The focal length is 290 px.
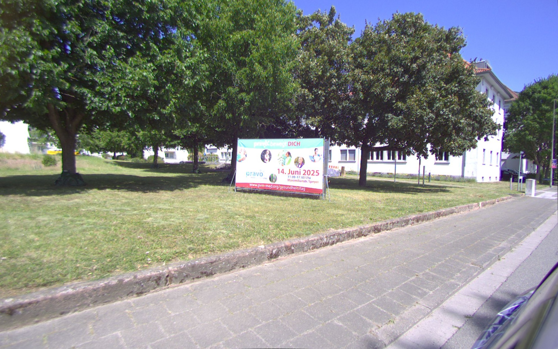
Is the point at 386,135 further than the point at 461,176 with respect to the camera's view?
No

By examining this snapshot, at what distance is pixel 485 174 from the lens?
2950cm

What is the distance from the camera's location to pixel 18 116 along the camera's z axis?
411 inches

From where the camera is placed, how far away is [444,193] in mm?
13529

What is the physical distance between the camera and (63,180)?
1107 centimetres

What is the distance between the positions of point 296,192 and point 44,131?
1241 centimetres

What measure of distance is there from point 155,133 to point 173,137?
2523mm

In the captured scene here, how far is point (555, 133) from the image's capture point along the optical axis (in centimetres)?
3154

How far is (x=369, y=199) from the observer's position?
9.57 metres

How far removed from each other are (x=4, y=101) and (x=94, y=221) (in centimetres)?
514

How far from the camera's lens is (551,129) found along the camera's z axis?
31.6 m

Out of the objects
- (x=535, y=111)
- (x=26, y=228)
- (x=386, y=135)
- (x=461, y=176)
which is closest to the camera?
(x=26, y=228)

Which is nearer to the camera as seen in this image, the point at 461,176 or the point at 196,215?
the point at 196,215

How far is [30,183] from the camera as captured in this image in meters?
11.6

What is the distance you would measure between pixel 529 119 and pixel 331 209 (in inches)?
1502

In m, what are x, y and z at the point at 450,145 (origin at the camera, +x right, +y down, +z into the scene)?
(10.09, -1.44, 16.66)

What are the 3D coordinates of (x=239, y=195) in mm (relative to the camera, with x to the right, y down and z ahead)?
(-1204, 805, 9750)

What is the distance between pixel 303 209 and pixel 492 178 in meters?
34.3

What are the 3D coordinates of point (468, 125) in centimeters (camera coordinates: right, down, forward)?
(915, -207, 1362)

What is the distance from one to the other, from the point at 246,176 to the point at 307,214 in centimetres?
448

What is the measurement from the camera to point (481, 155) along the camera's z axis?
2829 cm

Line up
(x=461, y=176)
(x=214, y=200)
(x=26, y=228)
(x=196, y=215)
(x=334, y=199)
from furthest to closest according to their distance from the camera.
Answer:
(x=461, y=176) > (x=334, y=199) > (x=214, y=200) > (x=196, y=215) > (x=26, y=228)

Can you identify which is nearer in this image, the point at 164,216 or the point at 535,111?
the point at 164,216
